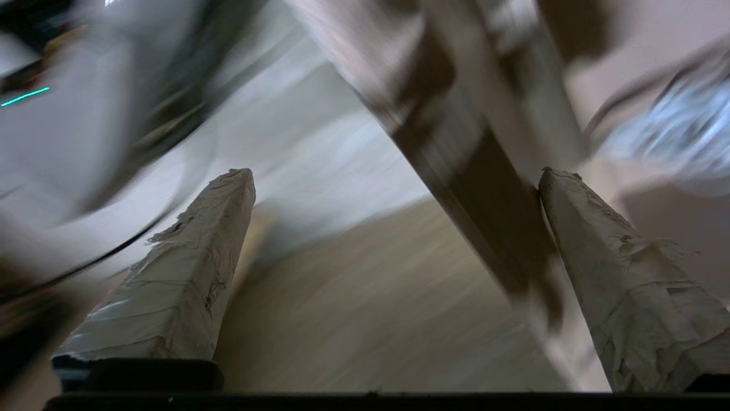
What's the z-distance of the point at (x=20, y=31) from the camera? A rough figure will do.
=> 44 cm
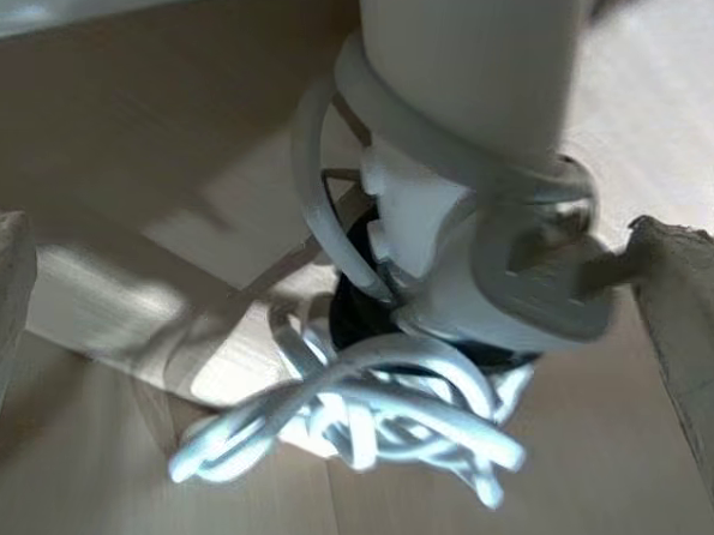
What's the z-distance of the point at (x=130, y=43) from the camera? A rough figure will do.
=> 14 cm
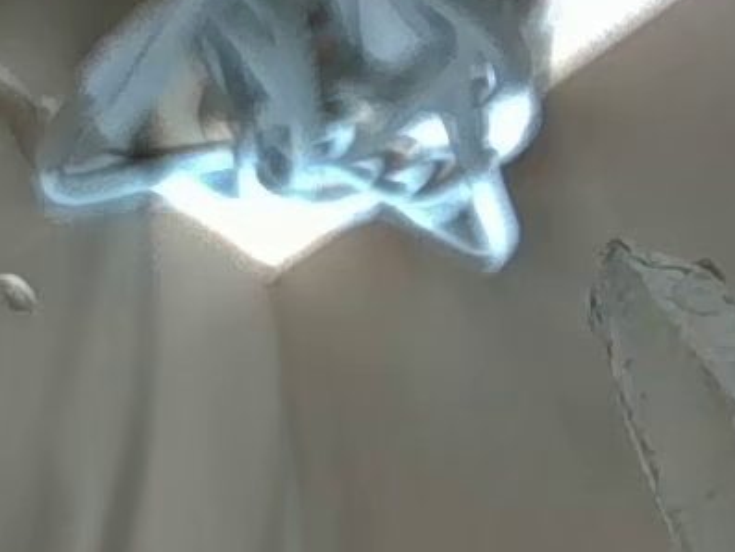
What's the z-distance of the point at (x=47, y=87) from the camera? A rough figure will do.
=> 25 cm
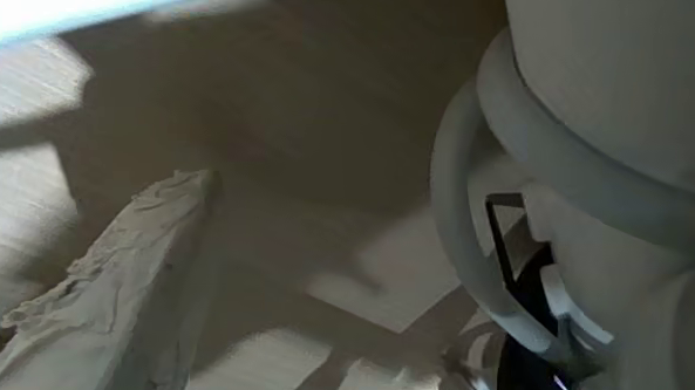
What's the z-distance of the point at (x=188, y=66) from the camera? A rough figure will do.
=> 12 cm
